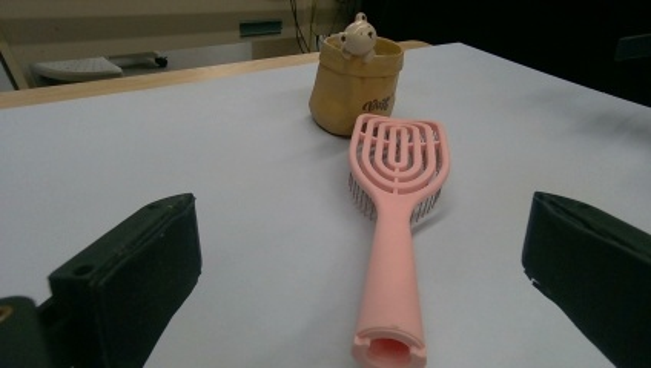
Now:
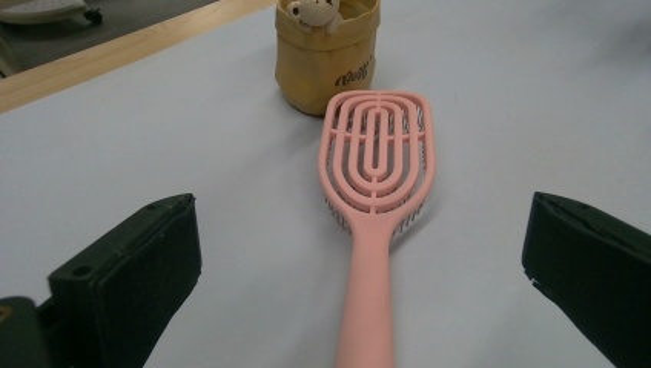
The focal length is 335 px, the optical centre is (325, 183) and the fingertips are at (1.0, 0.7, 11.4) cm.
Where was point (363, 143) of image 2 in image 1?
[387, 146]
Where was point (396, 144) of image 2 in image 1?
[416, 149]
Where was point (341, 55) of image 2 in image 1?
[371, 84]
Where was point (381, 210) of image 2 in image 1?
[403, 192]
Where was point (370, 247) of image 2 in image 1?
[394, 220]
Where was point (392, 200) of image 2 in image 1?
[412, 184]
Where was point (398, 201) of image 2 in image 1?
[417, 186]
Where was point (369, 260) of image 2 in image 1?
[393, 231]
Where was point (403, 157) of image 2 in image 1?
[421, 157]
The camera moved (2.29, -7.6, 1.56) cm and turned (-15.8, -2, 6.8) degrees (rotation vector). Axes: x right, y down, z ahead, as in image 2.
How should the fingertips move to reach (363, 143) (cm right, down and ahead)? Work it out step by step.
Match in image 1: (387, 146)
Lens distortion: small
Without the rotation = (387, 146) rotated by (15.8, 2, -6.8) degrees = (393, 38)
Parallax in y = 38 - 143 = -105 px
Pixels from centre = 38 - 183 = -145 px
Depth = (focal length × move down - pixels from centre × move ahead) / parallax = (335 × (-7.6) - (-145) × 1.56) / (-105) = (-2546 - (-226.2)) / (-105) = -2319.8 / (-105) = 22.1 cm
Right of the camera = (x - centre x) × depth / focal length = (363 - 325) × 22.1 / 335 = 2.5 cm
Down from the camera = (y - centre y) × depth / focal length = (143 - 183) × 22.1 / 335 = -2.6 cm
Offset = (right, down, depth) - fingertips = (2.5, -2.6, 22.1) - (1.0, 0.7, 11.4) = (1.5, -3.3, 10.7) cm
Would the fingertips close on that exact spot? no
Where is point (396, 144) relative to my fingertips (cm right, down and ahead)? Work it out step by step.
Match in image 1: (416, 149)
Lens distortion: small
Without the rotation = (416, 149) rotated by (15.8, 2, -6.8) degrees = (425, 37)
Parallax in y = 37 - 144 = -107 px
Pixels from centre = 37 - 183 = -146 px
Depth = (focal length × move down - pixels from centre × move ahead) / parallax = (335 × (-7.6) - (-146) × 1.56) / (-107) = (-2546 - (-227.76)) / (-107) = -2318.24 / (-107) = 21.7 cm
Right of the camera = (x - centre x) × depth / focal length = (396 - 325) × 21.7 / 335 = 4.6 cm
Down from the camera = (y - centre y) × depth / focal length = (144 - 183) × 21.7 / 335 = -2.5 cm
Offset = (right, down, depth) - fingertips = (4.6, -2.5, 21.7) - (1.0, 0.7, 11.4) = (3.6, -3.2, 10.3) cm
Would the fingertips close on that exact spot? no
